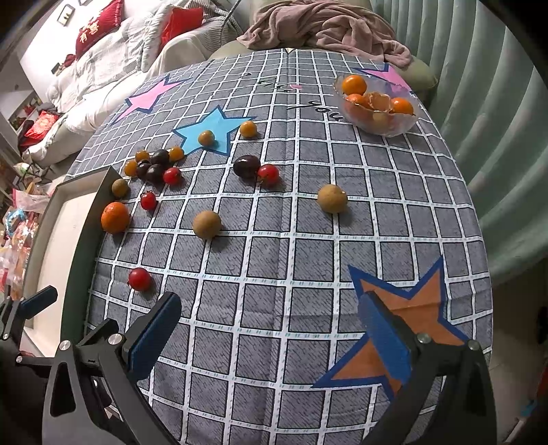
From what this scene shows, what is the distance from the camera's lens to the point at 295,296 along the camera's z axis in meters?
0.161

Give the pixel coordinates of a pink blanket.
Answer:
(322,27)

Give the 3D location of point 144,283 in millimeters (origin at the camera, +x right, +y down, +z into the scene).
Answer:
(-116, 46, 169)

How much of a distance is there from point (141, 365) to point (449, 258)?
25.2 cm

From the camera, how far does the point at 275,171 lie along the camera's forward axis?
0.652 ft

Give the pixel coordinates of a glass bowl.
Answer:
(376, 106)

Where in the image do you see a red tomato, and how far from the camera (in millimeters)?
(139, 279), 166 millimeters

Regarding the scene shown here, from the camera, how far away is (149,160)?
10.07 inches

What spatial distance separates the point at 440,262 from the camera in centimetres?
15.3

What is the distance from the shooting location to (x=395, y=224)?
17.7cm

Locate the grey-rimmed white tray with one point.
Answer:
[81,236]

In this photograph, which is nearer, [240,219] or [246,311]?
[246,311]

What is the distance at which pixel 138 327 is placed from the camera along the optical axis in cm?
7.2

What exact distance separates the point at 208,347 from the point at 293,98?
344 mm

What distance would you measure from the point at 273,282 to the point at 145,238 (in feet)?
0.475

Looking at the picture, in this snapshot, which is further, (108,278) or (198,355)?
(108,278)

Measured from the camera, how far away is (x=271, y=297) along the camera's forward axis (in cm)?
16.3

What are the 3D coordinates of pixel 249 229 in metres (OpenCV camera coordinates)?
(-0.018, -0.004, 0.192)

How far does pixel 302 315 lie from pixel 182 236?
0.135 meters

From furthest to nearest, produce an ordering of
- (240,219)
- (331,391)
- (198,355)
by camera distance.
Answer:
1. (240,219)
2. (198,355)
3. (331,391)

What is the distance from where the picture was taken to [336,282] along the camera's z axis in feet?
0.535

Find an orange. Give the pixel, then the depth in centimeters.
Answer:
(115, 217), 19.3 centimeters
